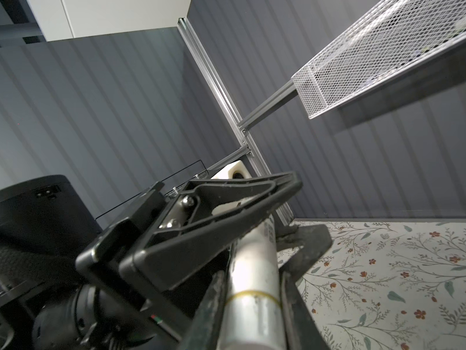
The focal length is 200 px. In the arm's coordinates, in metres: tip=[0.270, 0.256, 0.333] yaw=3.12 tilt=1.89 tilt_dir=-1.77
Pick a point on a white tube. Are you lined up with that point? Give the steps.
White tube: at (253, 321)
Where the gripper would land if it went straight down: (252, 282)
Error right in the image ≈ 0.004 m
Error up in the image ≈ -0.028 m
Image right, in the arm's axes = (cos(yaw), sin(yaw)) = (cos(3.12), sin(3.12)) = (-1.000, 0.022)
Image up, in the arm's axes = (-sin(yaw), cos(yaw)) = (-0.022, -1.000)
Move = error right × image right + error up × image up = 0.004 × (-1.000, 0.022) + (-0.028) × (-0.022, -1.000) = (-0.003, 0.028) m
Target = tip + move = (0.270, 0.256) + (-0.003, 0.028) = (0.267, 0.284) m
Distance to move = √((-0.003)² + 0.028²) = 0.028 m
Lined up (within 0.02 m)? 0.028 ≥ 0.02, so no
